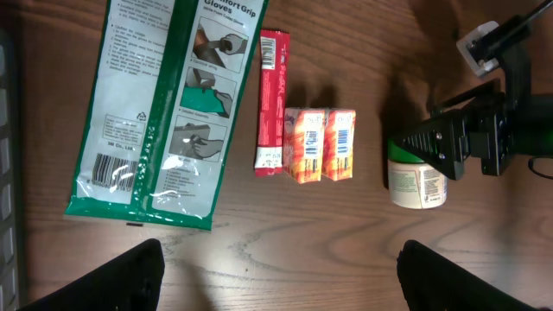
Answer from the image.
viewer distance to the green packet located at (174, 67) - 0.263 meters.
the green packet lateral offset from the fingertips - 0.098 meters left.
Aim at the green packet image vertical direction - Up.
